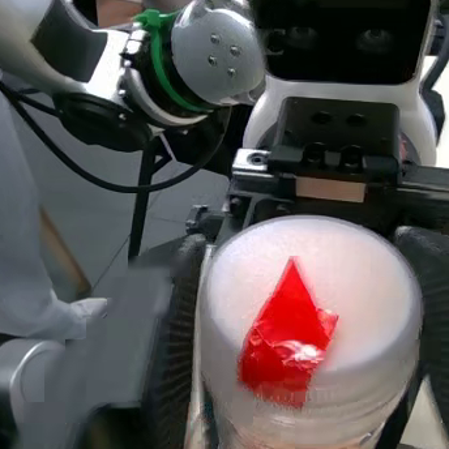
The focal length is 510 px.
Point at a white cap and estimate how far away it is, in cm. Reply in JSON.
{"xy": [359, 278], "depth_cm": 9.2}
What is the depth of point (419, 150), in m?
0.170
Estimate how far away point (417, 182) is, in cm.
13.7
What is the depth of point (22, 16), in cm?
27.5
